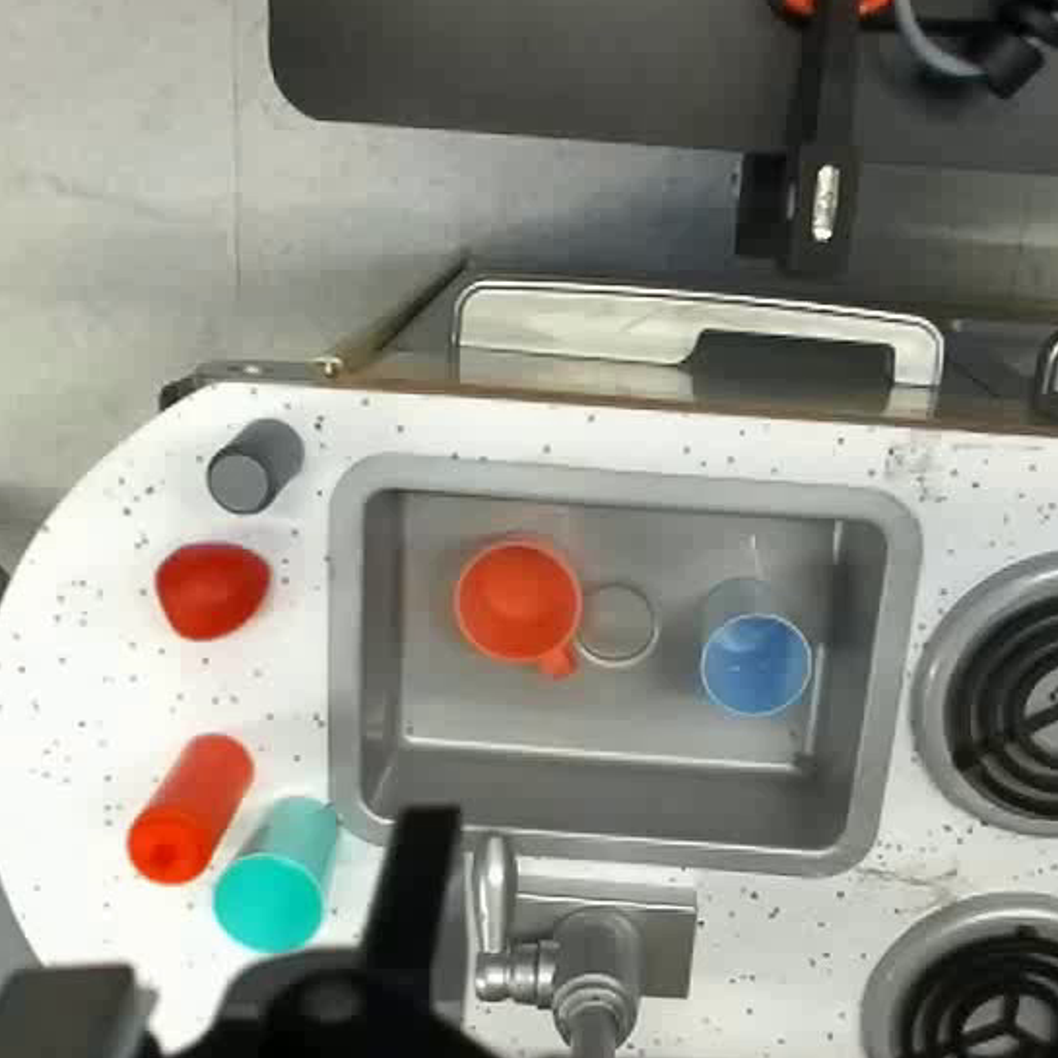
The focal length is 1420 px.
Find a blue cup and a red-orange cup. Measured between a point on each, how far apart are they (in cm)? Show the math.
Blue cup: at (758, 662), depth ≈ 63.5 cm
Red-orange cup: at (519, 602), depth ≈ 66.1 cm
Difference in the image plane ≈ 11.2 cm
Depth difference = 66.1 - 63.5 = 2.6 cm
Straight-line distance = √(difference in the image plane² + depth difference²) = √(11.2² + 2.6²) = 11.5 cm
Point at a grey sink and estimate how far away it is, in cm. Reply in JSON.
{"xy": [628, 789], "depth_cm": 70.0}
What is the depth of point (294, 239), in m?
1.10
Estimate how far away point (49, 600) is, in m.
0.63
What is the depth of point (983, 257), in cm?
106.4
